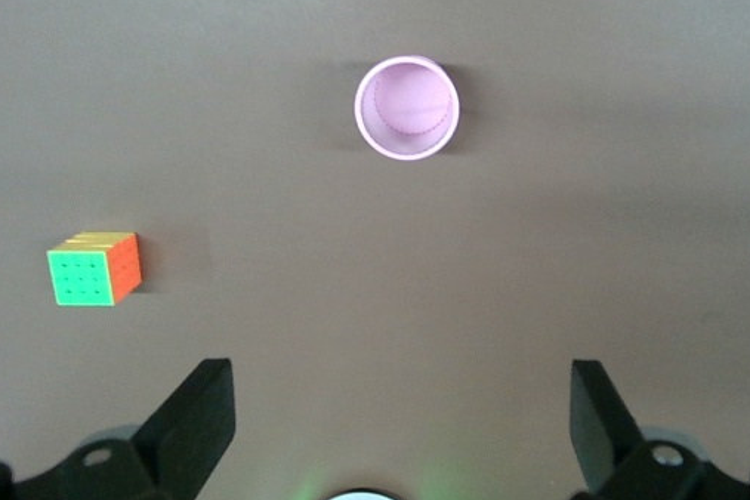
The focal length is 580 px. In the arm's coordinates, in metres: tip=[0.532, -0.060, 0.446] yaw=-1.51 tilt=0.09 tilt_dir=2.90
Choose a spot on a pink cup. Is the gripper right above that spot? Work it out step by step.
Pink cup: pixel (407, 107)
Where the gripper would land: (440, 163)
Error right in the image ≈ -0.032 m
Error up in the image ≈ 0.060 m
Image right, in the arm's axes = (cos(yaw), sin(yaw)) = (cos(-1.51), sin(-1.51)) = (0.061, -0.998)
Image up, in the arm's axes = (-sin(yaw), cos(yaw)) = (0.998, 0.061)
Move = error right * image right + error up * image up = -0.032 * (0.061, -0.998) + 0.060 * (0.998, 0.061) = (0.058, 0.036) m
Goal = tip + move = (0.532, -0.060) + (0.058, 0.036) = (0.590, -0.024) m
Distance to move = sqrt(0.058^2 + 0.036^2) = 0.068 m
Lined up (within 0.02 m)? 0.068 >= 0.02, so no
